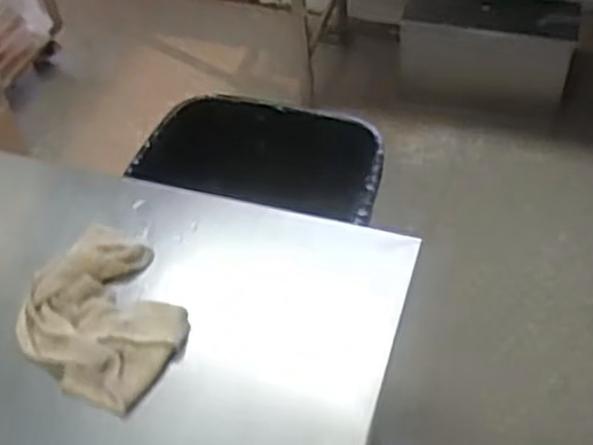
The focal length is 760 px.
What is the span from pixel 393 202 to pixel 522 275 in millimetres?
411

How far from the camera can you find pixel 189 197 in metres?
1.103

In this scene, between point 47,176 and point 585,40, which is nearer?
point 47,176

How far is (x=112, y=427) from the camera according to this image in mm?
863

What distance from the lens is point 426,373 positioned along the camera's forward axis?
69.18 inches

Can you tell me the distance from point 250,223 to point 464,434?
0.906 meters

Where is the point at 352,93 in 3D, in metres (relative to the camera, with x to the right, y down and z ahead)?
(0.177, -0.408, 2.437)

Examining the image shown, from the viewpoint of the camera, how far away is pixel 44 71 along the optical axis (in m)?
2.654

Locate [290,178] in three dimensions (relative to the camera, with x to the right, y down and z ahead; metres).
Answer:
(-0.012, -0.086, 1.499)

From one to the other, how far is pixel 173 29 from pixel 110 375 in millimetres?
2034

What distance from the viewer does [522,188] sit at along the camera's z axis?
2.094 m

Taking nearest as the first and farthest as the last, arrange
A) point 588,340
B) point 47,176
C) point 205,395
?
point 205,395 < point 47,176 < point 588,340

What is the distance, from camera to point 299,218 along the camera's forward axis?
1.066 meters

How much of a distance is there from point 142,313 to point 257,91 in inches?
72.83

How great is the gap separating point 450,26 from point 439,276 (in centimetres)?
76.6

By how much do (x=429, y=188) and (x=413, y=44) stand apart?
0.487 metres

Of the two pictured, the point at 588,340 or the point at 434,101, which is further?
the point at 434,101

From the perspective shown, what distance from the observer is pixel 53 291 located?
96.6 centimetres

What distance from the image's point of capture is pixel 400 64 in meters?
2.374

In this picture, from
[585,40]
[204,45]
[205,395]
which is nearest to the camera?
[205,395]

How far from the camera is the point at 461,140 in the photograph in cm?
244.6

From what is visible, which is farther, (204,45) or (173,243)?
(204,45)

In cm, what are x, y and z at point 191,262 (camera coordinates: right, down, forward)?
(-13.9, 5.3, 101.8)
